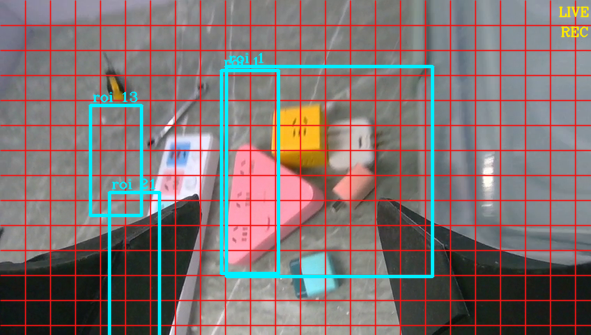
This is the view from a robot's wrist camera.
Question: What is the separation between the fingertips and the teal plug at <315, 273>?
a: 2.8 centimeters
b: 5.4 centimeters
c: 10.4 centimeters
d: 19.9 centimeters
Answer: d: 19.9 centimeters

